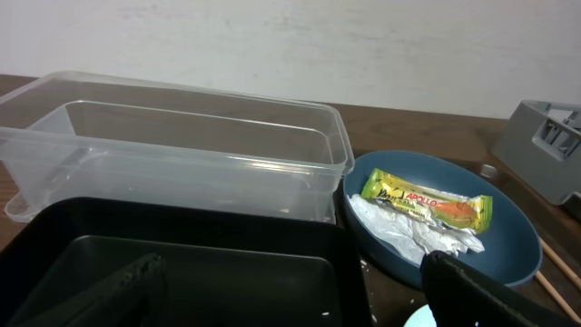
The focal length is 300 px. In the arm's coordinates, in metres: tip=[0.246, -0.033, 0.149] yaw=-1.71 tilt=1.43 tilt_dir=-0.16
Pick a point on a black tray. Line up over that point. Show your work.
Black tray: pixel (265, 272)
Where the gripper would land: below the image
Gap right in the image ≈ 0.001 m
Gap up in the image ≈ 0.107 m
Image right, in the arm's axes = (cos(yaw), sin(yaw)) = (cos(-1.71), sin(-1.71)) = (-0.139, -0.990)
Image up, in the arm's axes = (-sin(yaw), cos(yaw)) = (0.990, -0.139)
Move = gap right × image right + gap up × image up = 0.001 × (-0.139, -0.990) + 0.107 × (0.990, -0.139) = (0.106, -0.016) m
Target = tip + move = (0.246, -0.033) + (0.106, -0.016) = (0.352, -0.049) m
Distance to move = √(0.106² + (-0.016)²) = 0.107 m
Already lined up (within 0.02 m)? 0.107 ≥ 0.02, so no
